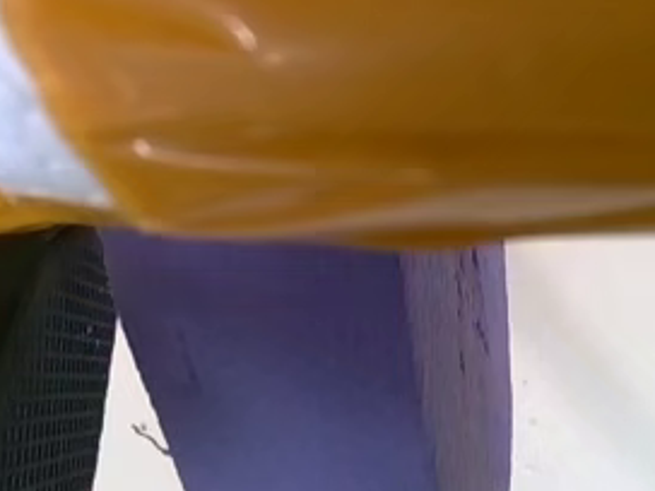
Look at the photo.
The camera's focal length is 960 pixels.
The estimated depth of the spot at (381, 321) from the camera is 80 millimetres.
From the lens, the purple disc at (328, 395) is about 85 millimetres away.
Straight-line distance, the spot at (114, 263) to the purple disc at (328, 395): 22 millimetres.
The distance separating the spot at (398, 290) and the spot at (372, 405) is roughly 13 millimetres.
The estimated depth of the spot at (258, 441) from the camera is 90 millimetres.
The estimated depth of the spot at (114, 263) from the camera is 81 millimetres.
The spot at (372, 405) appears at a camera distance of 85 millimetres.
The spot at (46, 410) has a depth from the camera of 78 millimetres.
